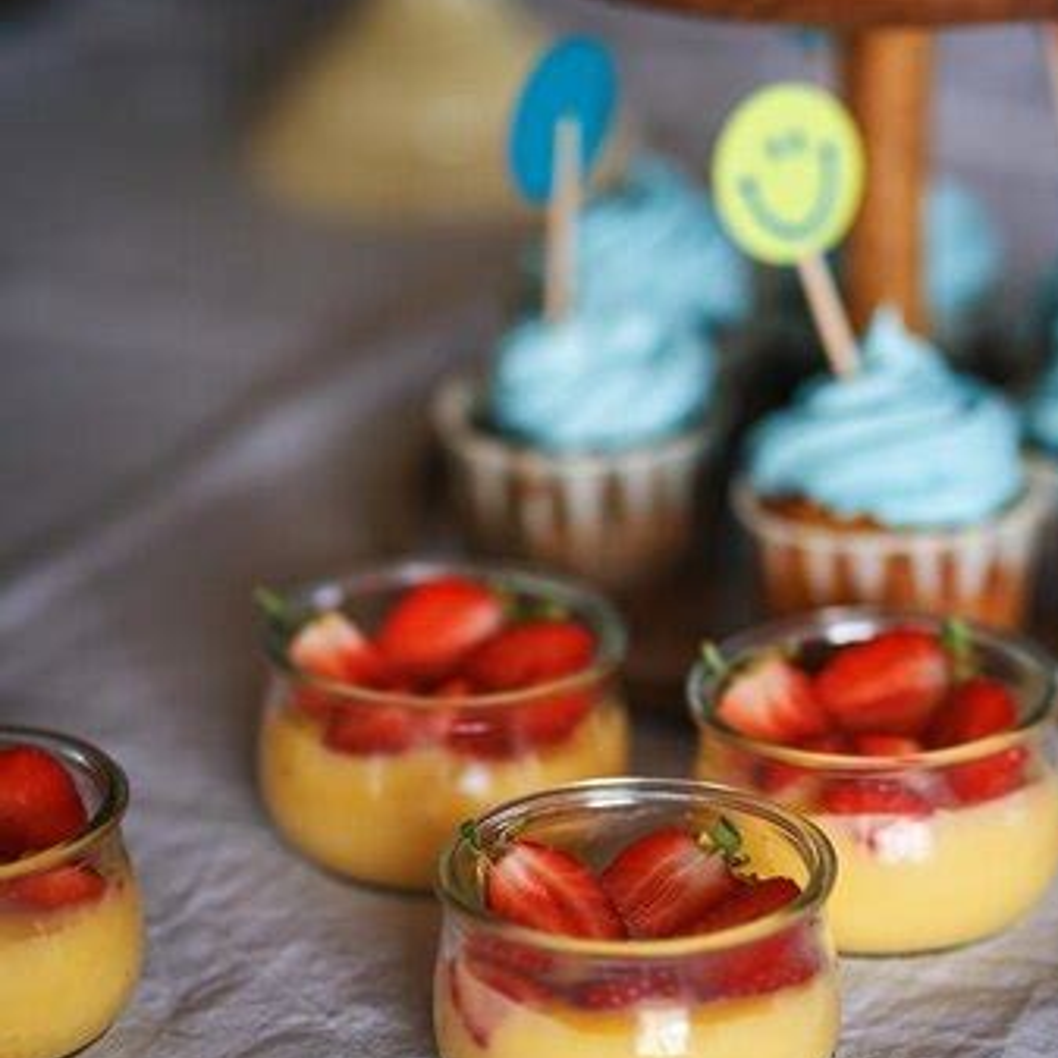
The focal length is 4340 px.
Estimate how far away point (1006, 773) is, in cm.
88.1
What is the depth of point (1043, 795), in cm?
89.1
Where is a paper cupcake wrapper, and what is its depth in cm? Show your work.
Location: (896, 563)
Endpoints: (758, 554), (1031, 569)
Size in pixels = sqrt((1031 - 758)^2 + (569 - 554)^2) = 273 px
Actual size ≈ 6.2 cm
Depth = focal length * actual size / size in pixels = 4340 * 6.2 / 273 = 98.6 cm
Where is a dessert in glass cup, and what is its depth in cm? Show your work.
Location: (635, 965)
Endpoints: (437, 984), (830, 949)
Size in pixels = sqrt((830 - 437)^2 + (984 - 949)^2) = 395 px
Actual size ≈ 7.4 cm
Depth = focal length * actual size / size in pixels = 4340 * 7.4 / 395 = 81.3 cm
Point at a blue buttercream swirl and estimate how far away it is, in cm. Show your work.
Location: (893, 441)
Endpoints: (748, 437), (1015, 444)
Size in pixels = sqrt((1015 - 748)^2 + (444 - 437)^2) = 267 px
Actual size ≈ 6.0 cm
Depth = focal length * actual size / size in pixels = 4340 * 6.0 / 267 = 97.5 cm
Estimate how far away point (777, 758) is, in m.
0.867
